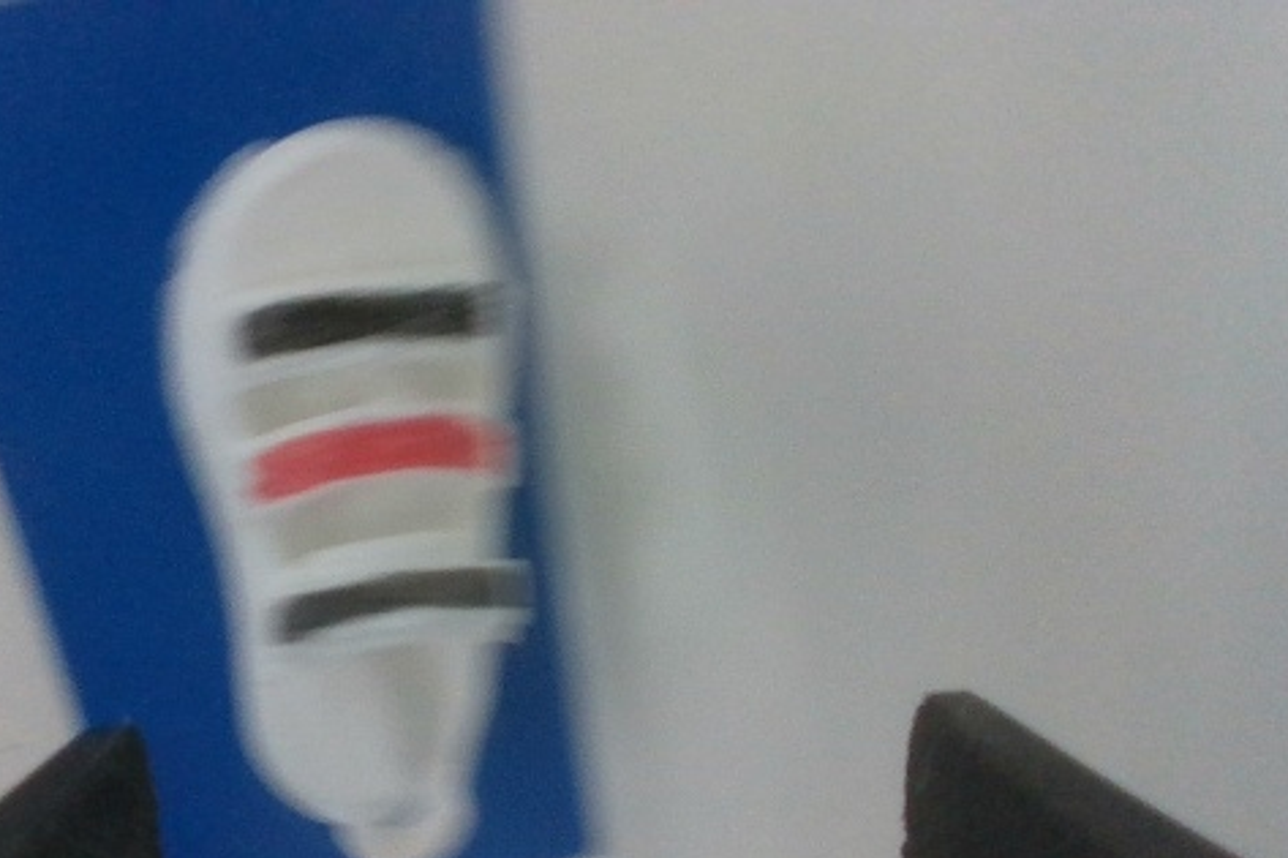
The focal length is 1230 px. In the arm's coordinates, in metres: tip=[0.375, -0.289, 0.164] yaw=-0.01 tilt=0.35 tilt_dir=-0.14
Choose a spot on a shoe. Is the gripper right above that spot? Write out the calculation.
Shoe: pixel (358, 467)
Going straight down, the gripper lands at: (336, 482)
Gap right in the picture ≈ 0.004 m
Gap up in the picture ≈ 0.002 m
Picture right, in the arm's axes = (cos(yaw), sin(yaw)) = (cos(-0.01), sin(-0.01)) = (1.000, -0.010)
Picture up, in the arm's axes = (-sin(yaw), cos(yaw)) = (0.010, 1.000)
Move = gap right * picture right + gap up * picture up = 0.004 * (1.000, -0.010) + 0.002 * (0.010, 1.000) = (0.004, 0.002) m
Target = tip + move = (0.375, -0.289) + (0.004, 0.002) = (0.379, -0.287) m
Length of the move = sqrt(0.004^2 + 0.002^2) = 0.004 m
Lined up (within 0.02 m)? 0.004 < 0.02, so yes
